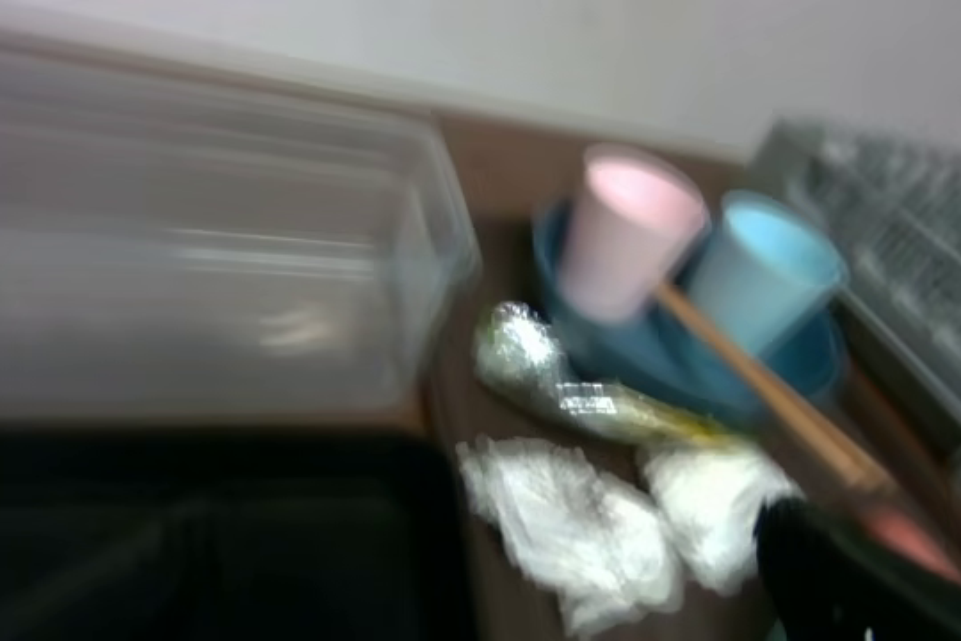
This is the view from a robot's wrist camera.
Q1. So how far away from us is the foil at <525, 373> in this picture? Report lengths in centimeters.
A1. 31.3 centimeters

Q2. sideways offset the foil at <525, 373> vs gripper
Report lengths in centimeters.
A2. 1.8 centimeters right

